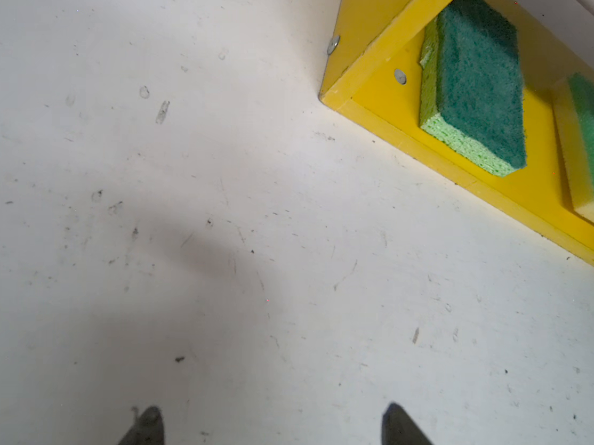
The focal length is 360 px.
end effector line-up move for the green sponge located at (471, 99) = right: 0.11 m and up: 0.05 m
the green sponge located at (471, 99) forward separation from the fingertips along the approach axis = 0.15 m
